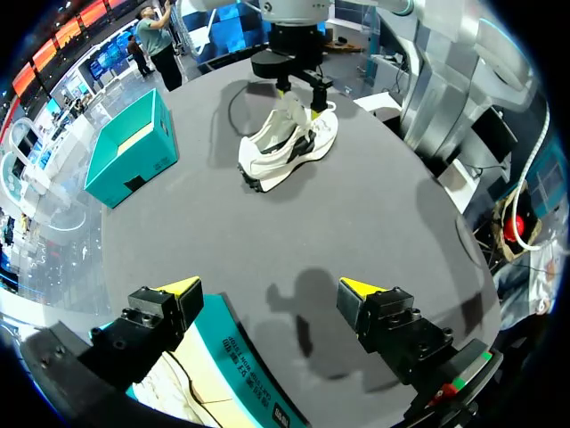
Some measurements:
Seen from the camera, which is farther off, pixel x=364, y=79 or pixel x=214, y=155?
=> pixel x=364, y=79
Seen from the camera, which is farther off, pixel x=209, y=96 or pixel x=175, y=233?
=> pixel x=209, y=96
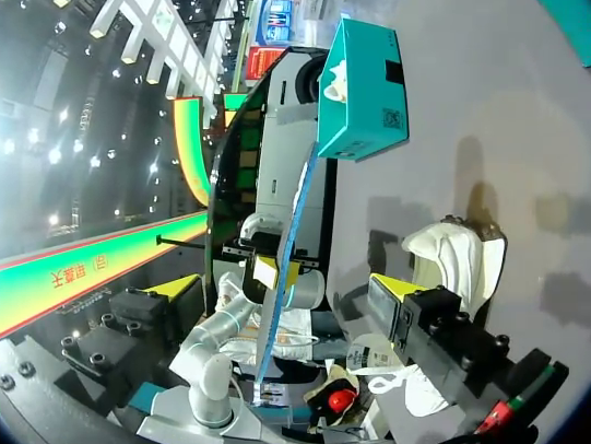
Seen from the camera, which is farther off, pixel x=174, y=158 or pixel x=416, y=161?
=> pixel x=174, y=158
Seen from the camera, which is farther off, pixel x=92, y=209 or pixel x=370, y=111?
=> pixel x=92, y=209
